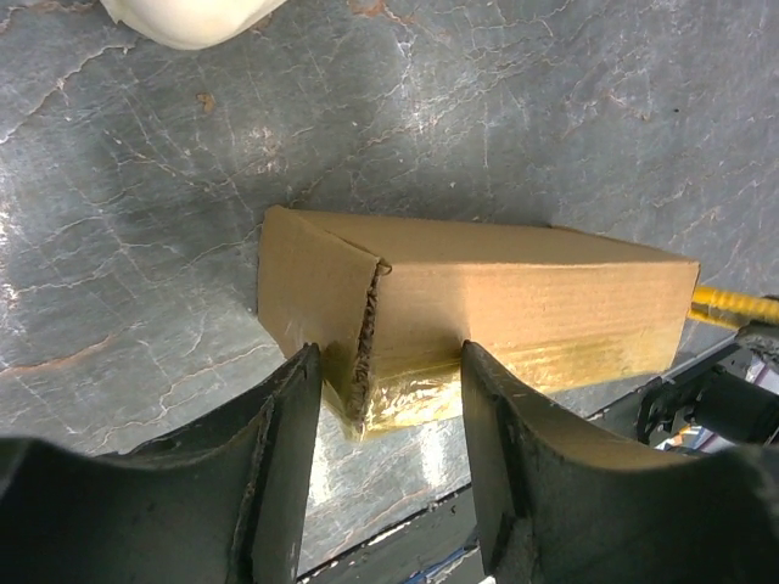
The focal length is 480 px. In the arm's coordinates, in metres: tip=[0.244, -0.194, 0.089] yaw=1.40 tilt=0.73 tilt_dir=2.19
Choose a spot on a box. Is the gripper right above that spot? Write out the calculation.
Box: pixel (575, 309)
Spot straight below the gripper: (389, 355)
Offset right in the image: about 0.070 m
Offset up in the image: about 0.004 m
Image right, in the arm's axes = (cos(yaw), sin(yaw)) = (cos(1.40), sin(1.40)) = (0.170, 0.985)
Image up, in the arm's axes = (-sin(yaw), cos(yaw)) = (-0.985, 0.170)
Move = offset right * image right + offset up * image up = 0.070 * (0.170, 0.985) + 0.004 * (-0.985, 0.170) = (0.008, 0.070) m
New position = tip + move = (0.244, -0.194) + (0.008, 0.070) = (0.252, -0.124) m
Length of the move = sqrt(0.008^2 + 0.070^2) = 0.070 m
Lined up (within 0.02 m)? 0.070 >= 0.02, so no
